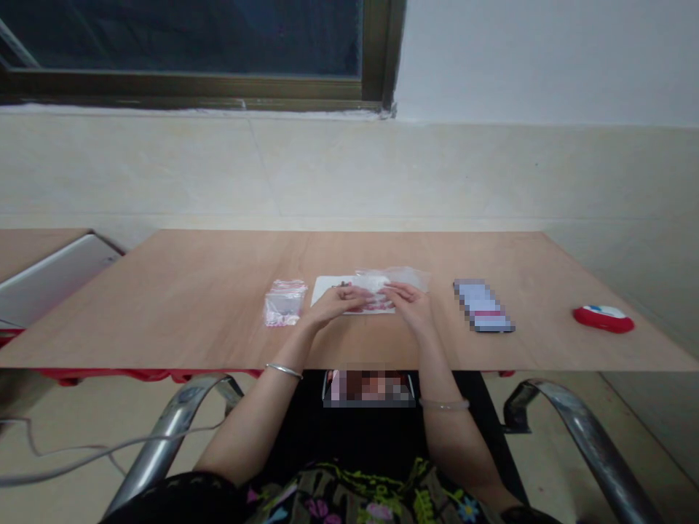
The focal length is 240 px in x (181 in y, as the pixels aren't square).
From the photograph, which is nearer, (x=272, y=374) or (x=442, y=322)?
(x=272, y=374)

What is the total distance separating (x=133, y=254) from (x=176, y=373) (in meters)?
0.680

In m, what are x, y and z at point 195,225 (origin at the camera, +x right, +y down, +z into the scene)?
(-0.463, -0.147, 0.751)

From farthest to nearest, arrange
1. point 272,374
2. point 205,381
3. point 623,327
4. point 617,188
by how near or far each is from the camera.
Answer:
point 617,188 > point 623,327 > point 205,381 > point 272,374

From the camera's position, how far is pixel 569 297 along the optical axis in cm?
50.1

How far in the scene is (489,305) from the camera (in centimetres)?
46.4

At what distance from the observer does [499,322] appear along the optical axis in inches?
17.22

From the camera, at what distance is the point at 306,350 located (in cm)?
33.5

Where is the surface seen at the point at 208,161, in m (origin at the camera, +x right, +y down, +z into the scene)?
(-0.337, -0.319, 0.598)

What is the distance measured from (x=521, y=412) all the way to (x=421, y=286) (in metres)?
0.353

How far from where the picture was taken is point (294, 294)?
50.9 cm

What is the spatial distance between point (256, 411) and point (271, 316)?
0.230 metres

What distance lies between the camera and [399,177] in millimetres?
605

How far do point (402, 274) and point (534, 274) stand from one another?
1.104 feet

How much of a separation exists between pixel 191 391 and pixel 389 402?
0.960ft

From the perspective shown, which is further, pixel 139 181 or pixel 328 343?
pixel 139 181

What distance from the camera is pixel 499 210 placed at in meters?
0.668

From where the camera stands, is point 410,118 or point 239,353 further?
point 410,118

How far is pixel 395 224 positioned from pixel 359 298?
42.8 cm

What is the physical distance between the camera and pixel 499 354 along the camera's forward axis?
15.49 inches

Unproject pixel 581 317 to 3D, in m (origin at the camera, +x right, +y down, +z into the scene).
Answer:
(0.466, 0.147, 0.446)

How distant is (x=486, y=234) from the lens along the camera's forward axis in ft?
2.372

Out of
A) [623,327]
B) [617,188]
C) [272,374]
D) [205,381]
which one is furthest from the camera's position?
[617,188]
